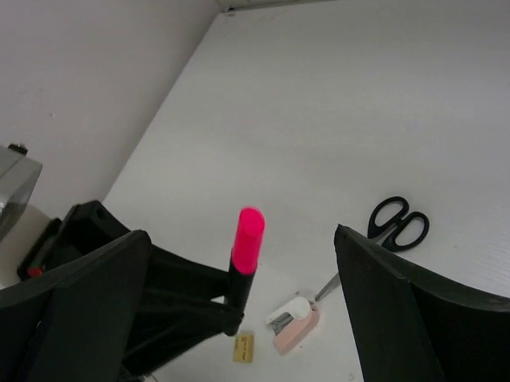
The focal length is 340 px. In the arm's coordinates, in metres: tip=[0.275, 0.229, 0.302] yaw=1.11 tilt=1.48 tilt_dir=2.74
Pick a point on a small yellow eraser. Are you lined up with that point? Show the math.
Small yellow eraser: at (243, 353)
Where the gripper would land if lowered straight down: (394, 336)
Error right in the image: about -0.178 m
Error up in the image: about -0.003 m
Image right, in the arm's axes = (cos(yaw), sin(yaw)) = (cos(1.11), sin(1.11)) = (0.445, 0.896)
Image up, in the arm's axes = (-sin(yaw), cos(yaw)) = (-0.896, 0.445)
Move = error right * image right + error up * image up = -0.178 * (0.445, 0.896) + (-0.003) * (-0.896, 0.445) = (-0.077, -0.161) m
Goal = tip + move = (0.275, 0.229) + (-0.077, -0.161) = (0.198, 0.068) m
Length of the move = sqrt((-0.077)^2 + (-0.161)^2) = 0.178 m
Lined up (within 0.02 m)? 0.178 >= 0.02, so no
